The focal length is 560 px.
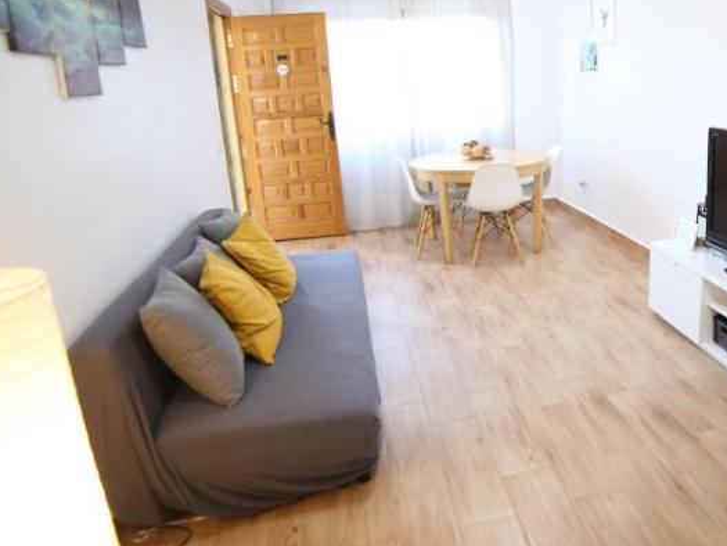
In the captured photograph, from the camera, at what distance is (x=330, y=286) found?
128 inches

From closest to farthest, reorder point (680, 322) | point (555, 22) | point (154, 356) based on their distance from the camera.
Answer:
point (154, 356) → point (680, 322) → point (555, 22)

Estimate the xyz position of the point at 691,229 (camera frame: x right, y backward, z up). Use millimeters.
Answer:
(1889, -2897, 245)

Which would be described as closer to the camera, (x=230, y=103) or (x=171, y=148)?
(x=171, y=148)

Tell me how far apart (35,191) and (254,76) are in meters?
3.63

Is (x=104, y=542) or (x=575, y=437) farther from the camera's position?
(x=575, y=437)

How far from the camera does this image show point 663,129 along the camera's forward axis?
3.62 metres

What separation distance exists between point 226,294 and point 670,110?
310 cm

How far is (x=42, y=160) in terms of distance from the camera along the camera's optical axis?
205 centimetres

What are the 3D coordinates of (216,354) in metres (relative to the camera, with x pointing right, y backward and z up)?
(-0.47, -2.19, -0.27)

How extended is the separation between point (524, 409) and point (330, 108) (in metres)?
3.67

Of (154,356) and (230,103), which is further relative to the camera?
(230,103)

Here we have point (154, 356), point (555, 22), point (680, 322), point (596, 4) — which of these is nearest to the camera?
point (154, 356)

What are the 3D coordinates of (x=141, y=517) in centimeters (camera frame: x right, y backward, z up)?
(-68, -216, -79)

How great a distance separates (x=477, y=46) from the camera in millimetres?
5340

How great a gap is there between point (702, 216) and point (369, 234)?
3298 millimetres

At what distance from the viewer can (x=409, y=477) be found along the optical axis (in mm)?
2247

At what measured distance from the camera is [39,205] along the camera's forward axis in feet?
6.59

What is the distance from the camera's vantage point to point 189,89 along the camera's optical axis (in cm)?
380

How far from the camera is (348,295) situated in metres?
3.10

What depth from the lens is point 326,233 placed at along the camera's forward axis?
18.8ft

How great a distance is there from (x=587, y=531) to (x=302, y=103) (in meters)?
4.44

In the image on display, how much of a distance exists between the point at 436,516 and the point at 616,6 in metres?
4.05
